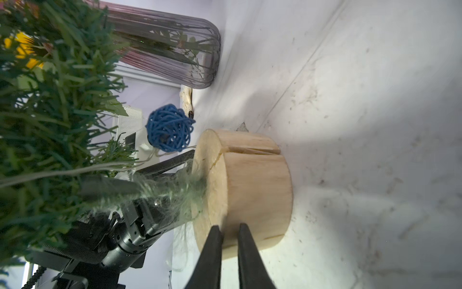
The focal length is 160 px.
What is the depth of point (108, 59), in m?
0.11
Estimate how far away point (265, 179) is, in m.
0.11
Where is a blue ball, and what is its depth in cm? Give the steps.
Position in the image: (169, 127)
Edges: (148, 120), (190, 135)
Apparent size = √((190 - 148)² + (135 - 120)²) = 45 px
Real size ≈ 4.0 cm
Distance = focal length · real size / apparent size = 160 · 4.0 / 45 = 14.2 cm
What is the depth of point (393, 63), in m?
0.07
